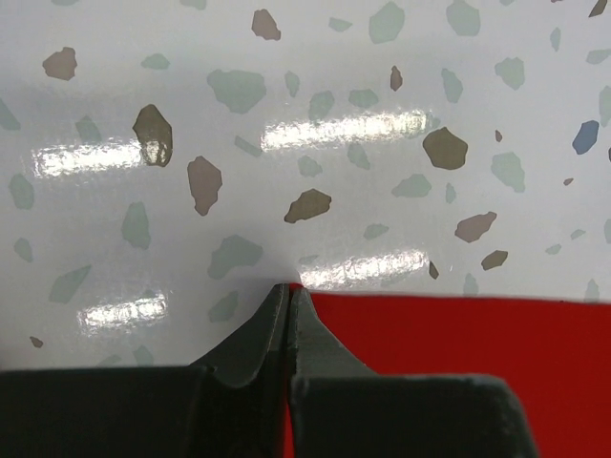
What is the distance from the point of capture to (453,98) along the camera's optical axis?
14.9 cm

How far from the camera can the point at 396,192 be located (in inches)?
6.02

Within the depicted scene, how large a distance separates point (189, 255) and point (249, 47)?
7.8 centimetres

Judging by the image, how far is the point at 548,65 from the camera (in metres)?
0.154

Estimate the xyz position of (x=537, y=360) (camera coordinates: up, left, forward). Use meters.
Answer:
(-0.067, -0.118, 0.192)

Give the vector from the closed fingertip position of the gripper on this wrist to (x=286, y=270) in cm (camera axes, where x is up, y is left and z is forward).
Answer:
(0.9, 0.2, 0.2)

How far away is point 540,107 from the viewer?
158 mm

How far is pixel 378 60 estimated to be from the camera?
5.46 inches

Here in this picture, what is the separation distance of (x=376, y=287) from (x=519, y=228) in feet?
0.241

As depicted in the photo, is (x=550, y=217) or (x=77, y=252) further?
(x=550, y=217)

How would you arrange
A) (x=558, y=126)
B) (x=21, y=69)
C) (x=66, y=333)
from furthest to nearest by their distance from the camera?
(x=558, y=126), (x=66, y=333), (x=21, y=69)

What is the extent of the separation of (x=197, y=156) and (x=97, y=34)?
0.156 ft

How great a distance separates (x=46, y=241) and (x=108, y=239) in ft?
0.066

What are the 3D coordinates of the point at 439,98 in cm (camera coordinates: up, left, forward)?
(5.3, -5.1, 14.7)

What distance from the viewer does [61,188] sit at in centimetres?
12.5

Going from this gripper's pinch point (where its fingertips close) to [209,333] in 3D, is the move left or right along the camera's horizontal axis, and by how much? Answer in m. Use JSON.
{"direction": "left", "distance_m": 0.033}

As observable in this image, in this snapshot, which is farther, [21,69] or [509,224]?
[509,224]

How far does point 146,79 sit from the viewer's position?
0.405 ft

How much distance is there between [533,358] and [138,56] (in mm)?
222

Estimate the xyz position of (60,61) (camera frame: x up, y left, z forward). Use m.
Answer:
(0.054, 0.080, 0.117)

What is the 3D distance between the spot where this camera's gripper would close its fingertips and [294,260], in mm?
13

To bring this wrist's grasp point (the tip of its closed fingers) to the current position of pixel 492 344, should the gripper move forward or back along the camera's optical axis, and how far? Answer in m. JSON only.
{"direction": "forward", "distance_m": 0.034}

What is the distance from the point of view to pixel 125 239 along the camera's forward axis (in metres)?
0.134

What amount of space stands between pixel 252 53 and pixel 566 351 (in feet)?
0.693

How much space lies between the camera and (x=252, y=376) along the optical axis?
66mm

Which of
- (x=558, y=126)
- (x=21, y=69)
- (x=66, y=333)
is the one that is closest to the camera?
(x=21, y=69)
